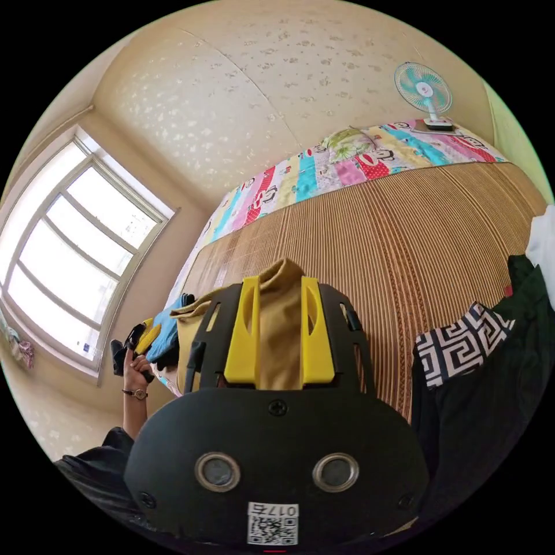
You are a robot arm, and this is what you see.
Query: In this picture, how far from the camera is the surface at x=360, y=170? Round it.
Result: It's roughly 52 cm from the lens.
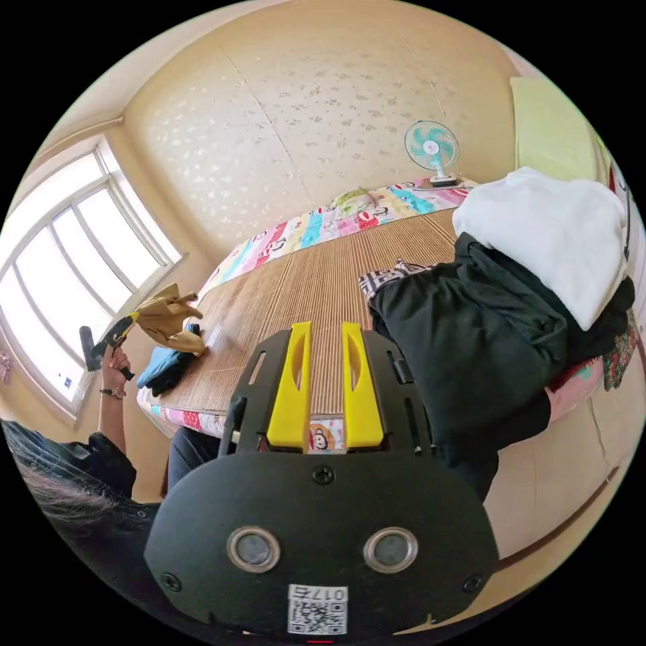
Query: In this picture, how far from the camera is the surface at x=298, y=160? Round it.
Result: It's roughly 105 cm from the lens.
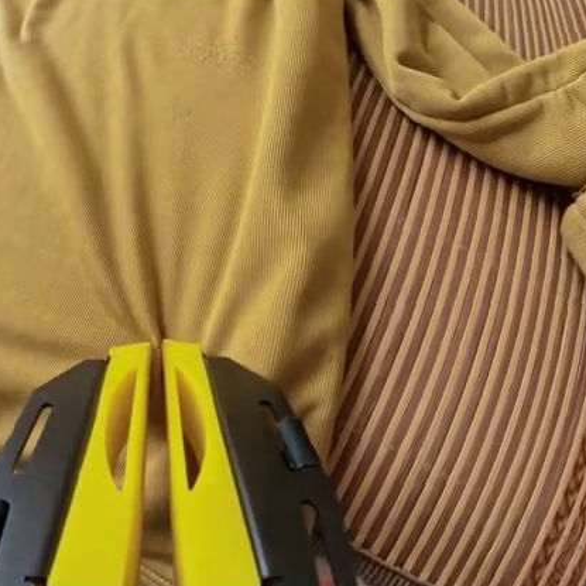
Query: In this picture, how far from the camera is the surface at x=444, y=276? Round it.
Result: It's roughly 18 cm from the lens.
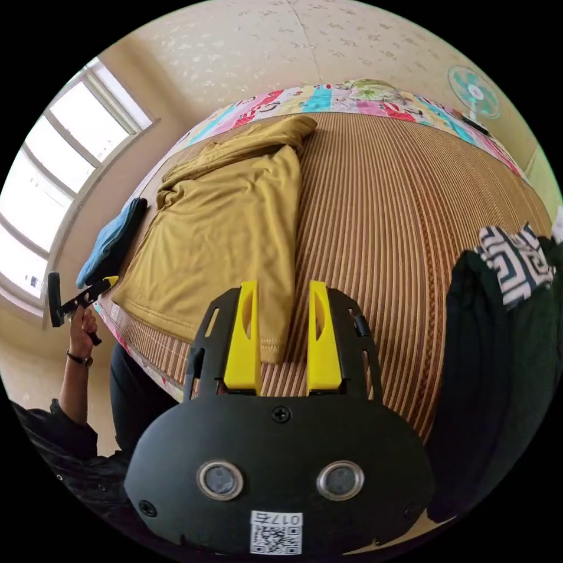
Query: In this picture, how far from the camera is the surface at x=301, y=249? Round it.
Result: It's roughly 20 cm from the lens.
